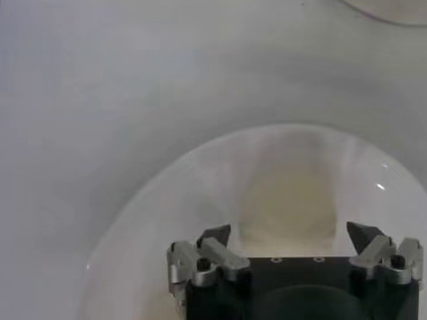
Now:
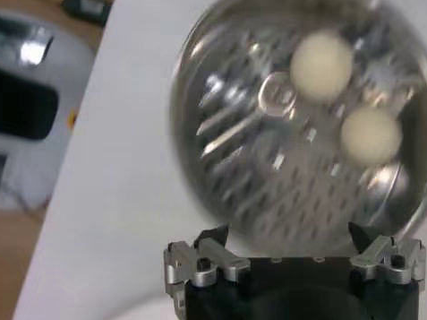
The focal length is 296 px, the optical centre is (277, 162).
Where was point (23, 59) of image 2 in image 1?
out of view
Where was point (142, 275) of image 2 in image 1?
[204, 109]
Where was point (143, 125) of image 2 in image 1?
out of view
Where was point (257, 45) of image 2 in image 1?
out of view
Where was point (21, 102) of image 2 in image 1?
out of view
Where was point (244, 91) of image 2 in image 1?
out of view
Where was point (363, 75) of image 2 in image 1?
out of view
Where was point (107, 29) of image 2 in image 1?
out of view
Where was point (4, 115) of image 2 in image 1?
out of view
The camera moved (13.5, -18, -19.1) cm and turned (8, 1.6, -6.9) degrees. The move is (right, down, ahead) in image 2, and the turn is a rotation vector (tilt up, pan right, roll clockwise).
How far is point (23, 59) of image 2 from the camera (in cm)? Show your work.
Match in image 1: out of view, so can't triangulate
Estimated depth ≈ 85.1 cm
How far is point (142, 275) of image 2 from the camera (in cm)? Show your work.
Match in image 1: (204, 109)
Lens distortion: small
With the camera's turn undone = (204, 109) rotated by (-8, -1.6, 6.9) degrees = (201, 142)
Parallax in y = 142 - 275 = -133 px
Pixels from centre = 142 - 162 = -20 px
Depth = (focal length × move down - pixels from centre × move ahead) / parallax = (296 × (-18) - (-20) × (-19.1)) / (-133) = (-5328 - 382) / (-133) = -5710 / (-133) = 42.9 cm
